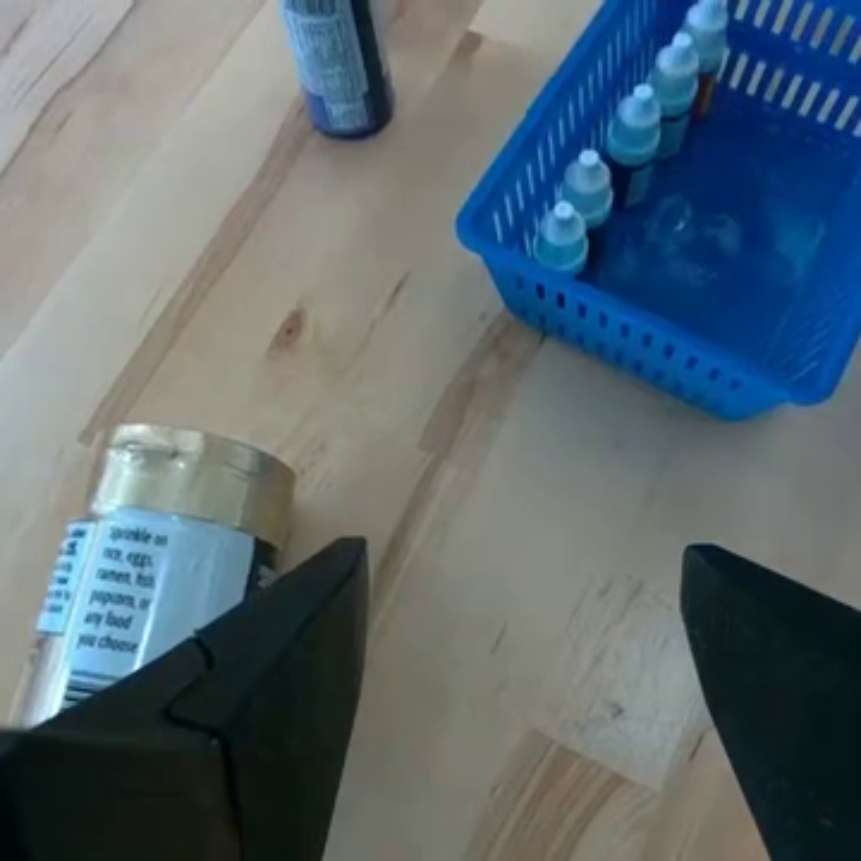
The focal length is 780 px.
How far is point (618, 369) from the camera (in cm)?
26.5
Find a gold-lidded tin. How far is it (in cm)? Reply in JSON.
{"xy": [171, 551], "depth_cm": 19.3}
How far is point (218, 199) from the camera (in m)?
0.299
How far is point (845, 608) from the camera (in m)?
0.083
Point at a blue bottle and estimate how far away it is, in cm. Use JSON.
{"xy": [324, 63], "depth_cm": 27.1}
